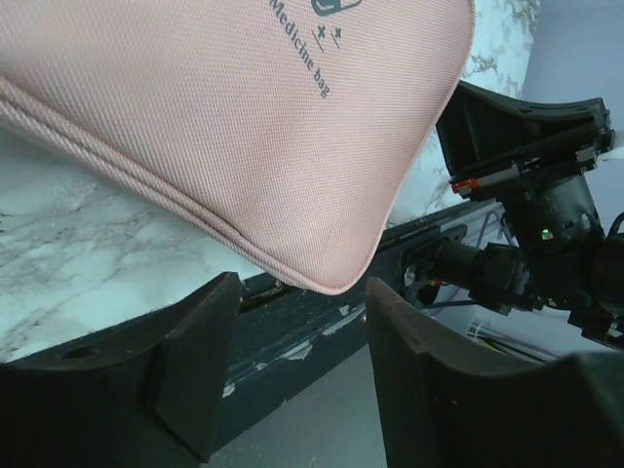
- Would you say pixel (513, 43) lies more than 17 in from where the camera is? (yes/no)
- yes
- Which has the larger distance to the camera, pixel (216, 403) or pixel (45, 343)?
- pixel (45, 343)
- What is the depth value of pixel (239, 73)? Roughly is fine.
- 5 in
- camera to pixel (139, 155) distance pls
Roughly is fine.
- 5 in
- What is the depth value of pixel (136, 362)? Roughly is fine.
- 3 in
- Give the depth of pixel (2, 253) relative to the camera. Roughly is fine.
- 7 in
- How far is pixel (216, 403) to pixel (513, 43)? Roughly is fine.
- 27 in
